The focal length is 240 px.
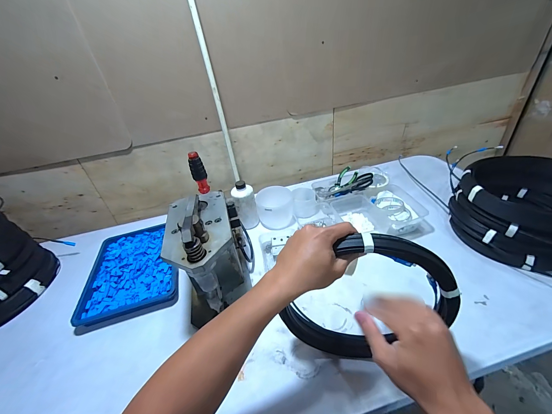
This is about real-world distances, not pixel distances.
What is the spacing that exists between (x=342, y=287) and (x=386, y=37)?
0.932m

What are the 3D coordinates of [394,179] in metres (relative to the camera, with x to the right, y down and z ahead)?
(0.455, -0.105, 0.933)

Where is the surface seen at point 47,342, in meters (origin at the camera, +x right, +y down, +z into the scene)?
(-0.509, 0.303, 0.541)

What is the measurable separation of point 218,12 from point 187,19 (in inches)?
4.06

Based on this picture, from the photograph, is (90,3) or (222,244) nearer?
(222,244)

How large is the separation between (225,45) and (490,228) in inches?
36.00

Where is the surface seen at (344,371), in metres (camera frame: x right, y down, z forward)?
(0.127, 0.304, 0.446)

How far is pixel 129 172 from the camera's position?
3.005 ft

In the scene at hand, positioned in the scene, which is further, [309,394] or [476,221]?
[476,221]

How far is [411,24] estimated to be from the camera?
90.0 centimetres

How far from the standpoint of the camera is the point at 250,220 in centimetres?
81.4

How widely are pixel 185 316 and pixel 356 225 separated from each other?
534 mm

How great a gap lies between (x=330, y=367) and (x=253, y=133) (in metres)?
0.815

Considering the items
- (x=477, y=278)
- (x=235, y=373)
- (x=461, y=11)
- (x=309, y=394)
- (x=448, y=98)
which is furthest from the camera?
(x=448, y=98)

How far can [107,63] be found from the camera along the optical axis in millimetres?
738

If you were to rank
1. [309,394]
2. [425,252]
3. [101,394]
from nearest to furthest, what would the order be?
[425,252] < [309,394] < [101,394]

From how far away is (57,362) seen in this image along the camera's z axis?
20.28 inches

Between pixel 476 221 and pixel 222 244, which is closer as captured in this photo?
pixel 222 244

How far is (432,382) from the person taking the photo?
0.261m

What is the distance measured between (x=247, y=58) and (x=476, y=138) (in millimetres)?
1226

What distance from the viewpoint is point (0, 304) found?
597mm

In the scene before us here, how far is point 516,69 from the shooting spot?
1.098 m

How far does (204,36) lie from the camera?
2.417 feet
